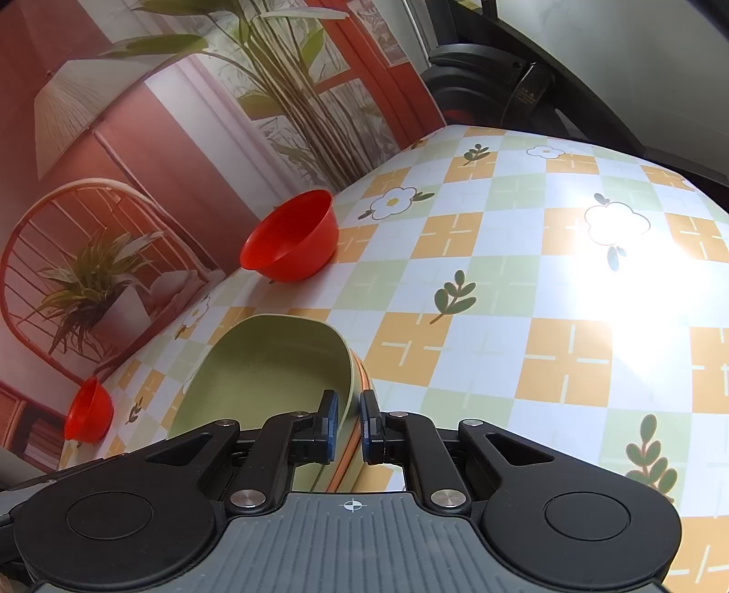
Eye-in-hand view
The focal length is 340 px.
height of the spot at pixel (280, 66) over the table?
Its height is 19.0cm.

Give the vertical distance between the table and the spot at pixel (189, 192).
It's 11.1cm up.

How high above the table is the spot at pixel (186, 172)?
It's 14.1cm up.

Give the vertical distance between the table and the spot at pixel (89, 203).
It's 22.8cm up.

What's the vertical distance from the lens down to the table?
It's 18.4cm up.

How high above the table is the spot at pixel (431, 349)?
It's 0.0cm up.

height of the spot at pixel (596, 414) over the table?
Its height is 0.0cm.

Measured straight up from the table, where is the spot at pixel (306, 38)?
It's 21.2cm up.

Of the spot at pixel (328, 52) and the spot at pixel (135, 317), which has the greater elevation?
The spot at pixel (328, 52) is higher.

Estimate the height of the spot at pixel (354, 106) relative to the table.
Its height is 6.1cm.

